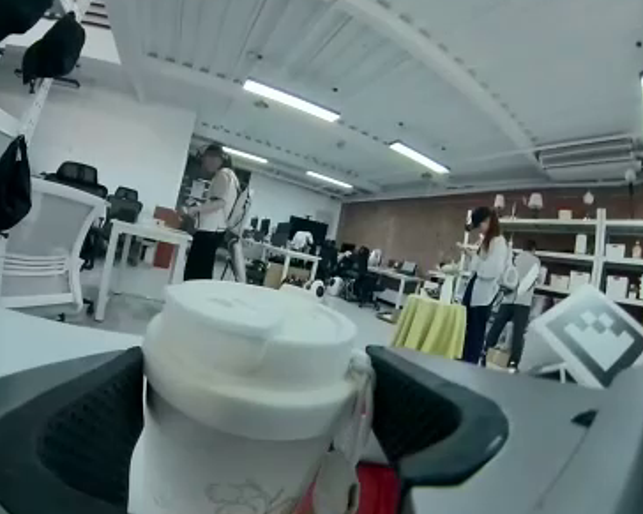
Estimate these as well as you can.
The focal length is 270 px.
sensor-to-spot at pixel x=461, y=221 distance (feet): 16
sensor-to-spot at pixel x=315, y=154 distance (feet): 17
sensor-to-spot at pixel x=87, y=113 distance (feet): 9
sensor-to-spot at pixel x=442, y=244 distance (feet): 17
